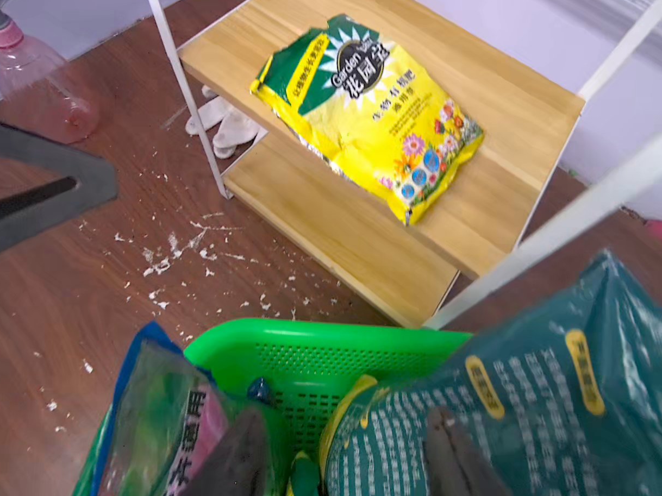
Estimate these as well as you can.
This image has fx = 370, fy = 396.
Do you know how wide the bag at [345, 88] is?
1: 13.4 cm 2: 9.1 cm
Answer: 2
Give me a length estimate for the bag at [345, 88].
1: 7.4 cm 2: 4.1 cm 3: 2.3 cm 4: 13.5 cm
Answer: 4
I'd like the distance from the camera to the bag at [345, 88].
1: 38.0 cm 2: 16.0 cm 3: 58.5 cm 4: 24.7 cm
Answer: 4
